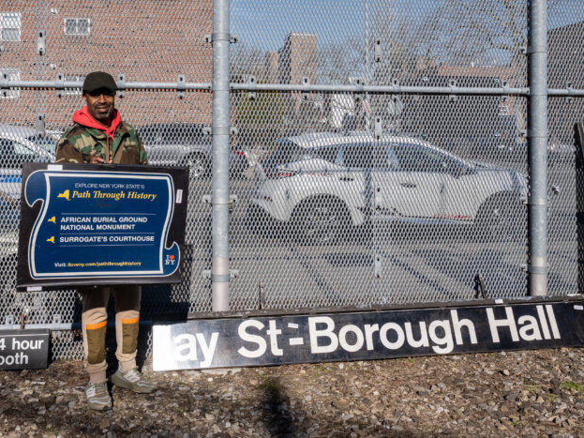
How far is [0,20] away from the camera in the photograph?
4.63 meters

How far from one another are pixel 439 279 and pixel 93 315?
9.45 ft

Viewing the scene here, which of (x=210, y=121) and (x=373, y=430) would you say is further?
(x=210, y=121)

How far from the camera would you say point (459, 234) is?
211 inches

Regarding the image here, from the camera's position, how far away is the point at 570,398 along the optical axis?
4.32 meters

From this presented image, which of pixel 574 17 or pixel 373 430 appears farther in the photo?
pixel 574 17

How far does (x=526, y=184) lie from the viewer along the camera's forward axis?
5.43 metres

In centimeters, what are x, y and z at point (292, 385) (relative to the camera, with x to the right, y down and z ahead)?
(0, 121, 450)

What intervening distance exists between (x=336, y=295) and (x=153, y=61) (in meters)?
2.41

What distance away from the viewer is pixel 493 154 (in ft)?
17.6

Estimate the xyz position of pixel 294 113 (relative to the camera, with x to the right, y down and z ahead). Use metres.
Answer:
(0.02, -0.83, 4.93)

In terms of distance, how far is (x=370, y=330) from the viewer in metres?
4.93

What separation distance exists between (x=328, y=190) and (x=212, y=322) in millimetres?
1406

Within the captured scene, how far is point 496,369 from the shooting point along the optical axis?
4.81 metres

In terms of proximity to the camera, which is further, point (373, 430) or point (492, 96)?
point (492, 96)

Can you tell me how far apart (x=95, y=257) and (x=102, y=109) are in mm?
986

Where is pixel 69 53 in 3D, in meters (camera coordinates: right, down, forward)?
(-1.64, -1.22, 4.62)

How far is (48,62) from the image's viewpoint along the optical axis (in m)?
4.61

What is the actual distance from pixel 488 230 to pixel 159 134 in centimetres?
291

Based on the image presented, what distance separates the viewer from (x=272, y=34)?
4.85 metres

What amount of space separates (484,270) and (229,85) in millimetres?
2737
